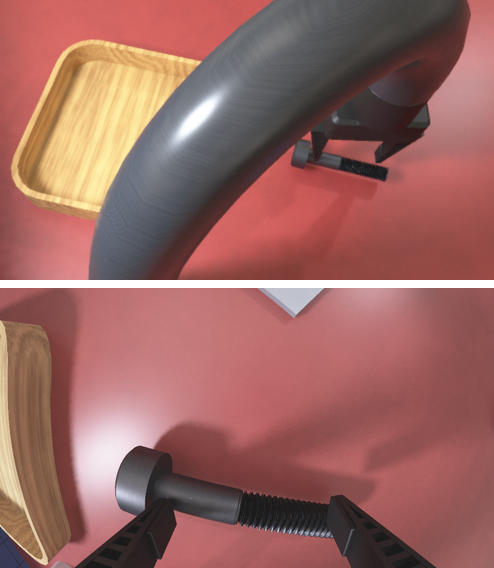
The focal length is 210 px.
In this photo, of the spot at pixel 447,559 and the bolt at pixel 211,498, the more distant one is the spot at pixel 447,559.
The spot at pixel 275,289 lies at a distance from the bolt at pixel 211,498 of about 4.3 inches.
The spot at pixel 470,354 is at a depth of 3.7 inches.
Judging by eye, the spot at pixel 275,289 is 3.5 inches from the camera.
